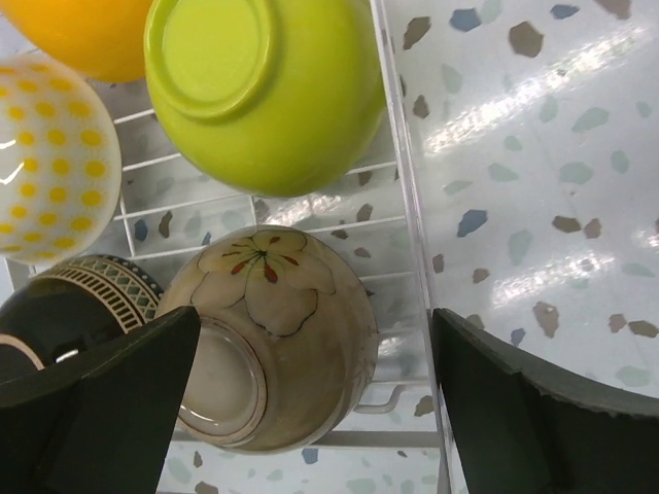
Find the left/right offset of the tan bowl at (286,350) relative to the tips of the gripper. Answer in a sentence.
The off-center distance of the tan bowl at (286,350) from the gripper centerline is 0.4 inches to the left.
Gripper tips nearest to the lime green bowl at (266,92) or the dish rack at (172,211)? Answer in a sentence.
Of the lime green bowl at (266,92) and the dish rack, the one with less distance to the fingertips is the lime green bowl.
